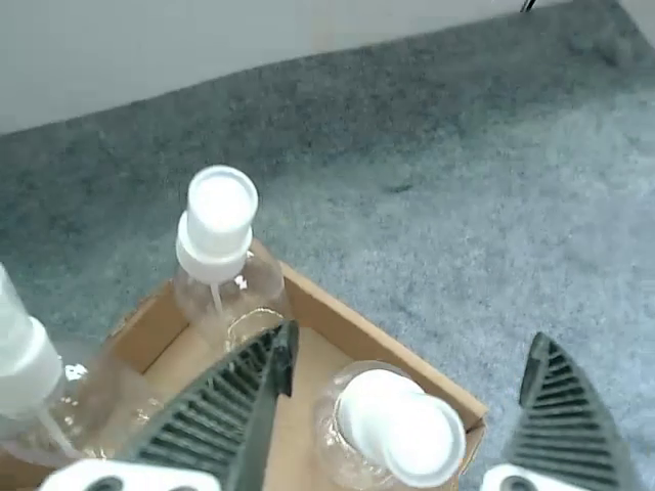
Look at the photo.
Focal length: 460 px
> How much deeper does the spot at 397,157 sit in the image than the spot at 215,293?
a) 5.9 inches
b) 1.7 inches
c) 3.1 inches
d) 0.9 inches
a) 5.9 inches
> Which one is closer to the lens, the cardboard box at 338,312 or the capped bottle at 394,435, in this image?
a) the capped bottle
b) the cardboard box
a) the capped bottle
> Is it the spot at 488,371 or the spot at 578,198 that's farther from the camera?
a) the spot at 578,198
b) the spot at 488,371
a) the spot at 578,198
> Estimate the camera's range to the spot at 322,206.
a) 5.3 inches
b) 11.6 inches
b) 11.6 inches
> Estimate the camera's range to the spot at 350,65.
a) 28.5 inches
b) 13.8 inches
b) 13.8 inches
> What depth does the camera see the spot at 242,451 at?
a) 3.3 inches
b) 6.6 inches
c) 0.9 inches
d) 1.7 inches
a) 3.3 inches
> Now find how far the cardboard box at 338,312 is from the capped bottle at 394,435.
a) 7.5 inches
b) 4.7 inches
b) 4.7 inches
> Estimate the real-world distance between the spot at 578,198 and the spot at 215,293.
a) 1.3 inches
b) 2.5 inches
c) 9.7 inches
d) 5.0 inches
c) 9.7 inches
